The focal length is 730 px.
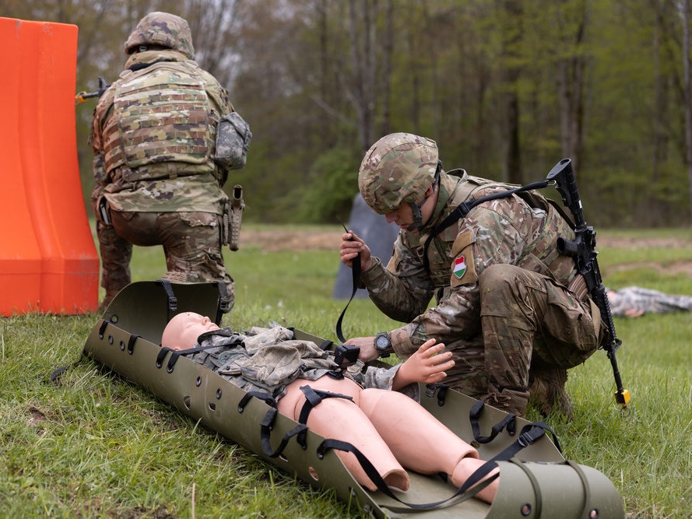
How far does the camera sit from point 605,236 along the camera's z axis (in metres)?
20.8

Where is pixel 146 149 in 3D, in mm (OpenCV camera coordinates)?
(-1401, -772, 5176)

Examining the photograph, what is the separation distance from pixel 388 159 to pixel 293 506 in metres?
1.78

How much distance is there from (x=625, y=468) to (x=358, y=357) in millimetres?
1339

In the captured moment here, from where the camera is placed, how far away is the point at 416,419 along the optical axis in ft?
9.82

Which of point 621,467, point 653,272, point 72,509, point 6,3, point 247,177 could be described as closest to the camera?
point 72,509

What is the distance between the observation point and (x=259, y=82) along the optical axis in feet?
121

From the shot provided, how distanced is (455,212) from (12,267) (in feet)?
10.3

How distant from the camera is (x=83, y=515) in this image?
2.56 meters

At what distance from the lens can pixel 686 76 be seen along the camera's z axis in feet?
83.2

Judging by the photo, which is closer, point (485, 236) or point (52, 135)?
point (485, 236)

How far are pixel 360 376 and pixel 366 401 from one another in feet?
1.36

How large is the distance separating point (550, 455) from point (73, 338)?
296 centimetres

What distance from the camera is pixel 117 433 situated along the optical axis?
3276mm

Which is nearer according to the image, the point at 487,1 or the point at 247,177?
the point at 487,1

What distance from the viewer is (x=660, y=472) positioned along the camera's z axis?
3384mm

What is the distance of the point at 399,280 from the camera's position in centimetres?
441

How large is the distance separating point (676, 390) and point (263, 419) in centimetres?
299

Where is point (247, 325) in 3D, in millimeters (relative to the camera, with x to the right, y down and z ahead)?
(-725, 489, 5434)

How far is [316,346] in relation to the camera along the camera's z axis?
3.48m

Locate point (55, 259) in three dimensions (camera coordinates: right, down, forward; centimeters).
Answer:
(-207, 0, 524)

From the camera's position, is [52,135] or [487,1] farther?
[487,1]

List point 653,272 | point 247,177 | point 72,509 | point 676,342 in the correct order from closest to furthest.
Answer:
point 72,509
point 676,342
point 653,272
point 247,177
